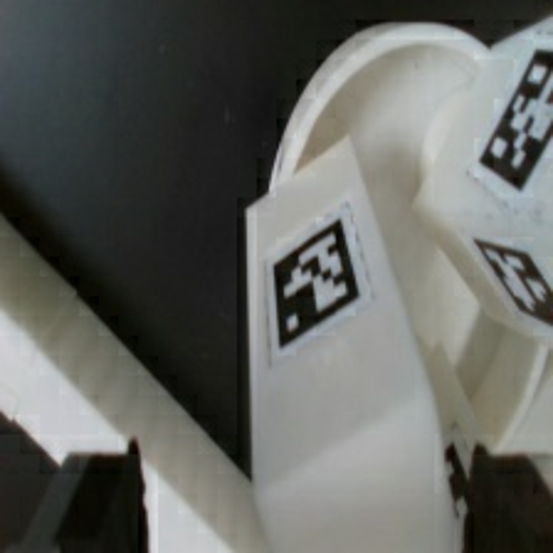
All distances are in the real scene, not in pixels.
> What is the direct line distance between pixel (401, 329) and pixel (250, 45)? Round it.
10 centimeters
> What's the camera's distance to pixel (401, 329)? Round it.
8 centimeters, roughly.
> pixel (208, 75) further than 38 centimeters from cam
no
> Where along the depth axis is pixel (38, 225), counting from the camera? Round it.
Its depth is about 16 centimeters.
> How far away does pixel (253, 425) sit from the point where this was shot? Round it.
The camera is 9 centimeters from pixel (253, 425).
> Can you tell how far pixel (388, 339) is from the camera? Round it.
Pixel (388, 339) sits about 8 centimeters away.
